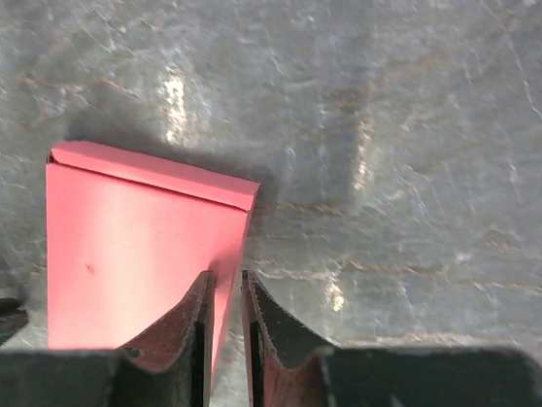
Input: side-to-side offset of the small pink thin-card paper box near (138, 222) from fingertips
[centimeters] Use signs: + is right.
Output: -3.5
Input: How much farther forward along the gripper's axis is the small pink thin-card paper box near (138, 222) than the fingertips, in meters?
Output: 0.021
